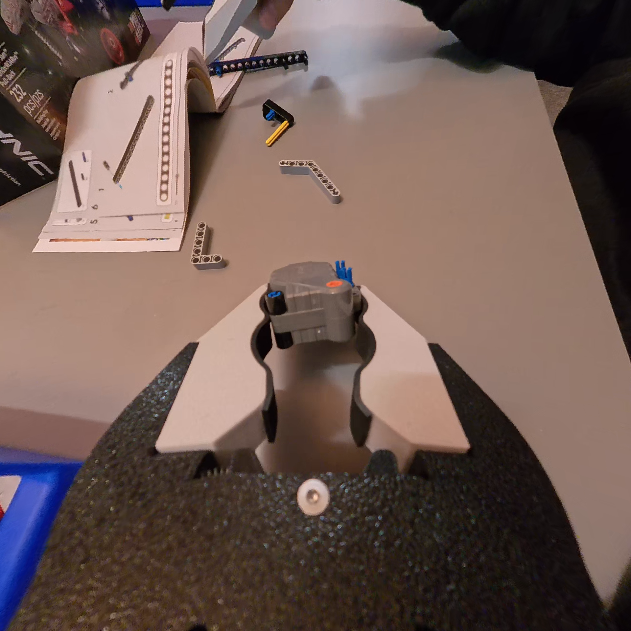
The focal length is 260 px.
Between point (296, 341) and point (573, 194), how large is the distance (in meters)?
0.253

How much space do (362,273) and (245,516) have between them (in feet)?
0.520

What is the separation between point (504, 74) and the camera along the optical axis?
10.30 inches

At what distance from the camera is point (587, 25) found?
22.9 centimetres

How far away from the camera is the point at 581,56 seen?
244mm

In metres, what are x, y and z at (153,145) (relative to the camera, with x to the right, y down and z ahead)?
(-0.136, -0.143, 0.222)

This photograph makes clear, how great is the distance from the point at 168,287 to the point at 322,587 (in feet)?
0.644

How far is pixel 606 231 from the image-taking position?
184mm

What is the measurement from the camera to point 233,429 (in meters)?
0.066

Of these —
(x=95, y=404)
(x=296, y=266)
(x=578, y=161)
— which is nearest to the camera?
(x=296, y=266)

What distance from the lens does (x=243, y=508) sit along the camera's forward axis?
1.90 inches

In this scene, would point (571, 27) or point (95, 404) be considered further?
point (571, 27)

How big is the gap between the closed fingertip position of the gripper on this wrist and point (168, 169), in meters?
0.175

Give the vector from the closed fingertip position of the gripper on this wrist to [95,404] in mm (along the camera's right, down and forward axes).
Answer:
(-134, 69, 9)

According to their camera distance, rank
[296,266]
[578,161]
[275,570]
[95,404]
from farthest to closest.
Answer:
[578,161], [95,404], [296,266], [275,570]

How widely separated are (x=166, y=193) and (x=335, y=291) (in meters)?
0.198

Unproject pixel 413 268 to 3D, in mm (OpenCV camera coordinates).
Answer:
(68, -33, 183)

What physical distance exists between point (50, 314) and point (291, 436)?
195mm

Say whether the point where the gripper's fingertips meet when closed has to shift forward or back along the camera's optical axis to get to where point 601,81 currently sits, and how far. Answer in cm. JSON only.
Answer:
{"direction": "forward", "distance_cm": 6.8}

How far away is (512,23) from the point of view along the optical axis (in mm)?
239

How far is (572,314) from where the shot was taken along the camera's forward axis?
0.161m

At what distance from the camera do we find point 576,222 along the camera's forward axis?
18.7cm

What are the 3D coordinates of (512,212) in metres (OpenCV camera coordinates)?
(0.145, -0.076, 0.195)

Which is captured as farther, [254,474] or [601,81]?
[601,81]

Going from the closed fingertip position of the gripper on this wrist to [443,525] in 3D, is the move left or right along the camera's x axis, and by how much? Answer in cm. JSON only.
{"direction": "right", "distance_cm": 2.2}

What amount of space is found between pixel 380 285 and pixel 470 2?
0.279 meters
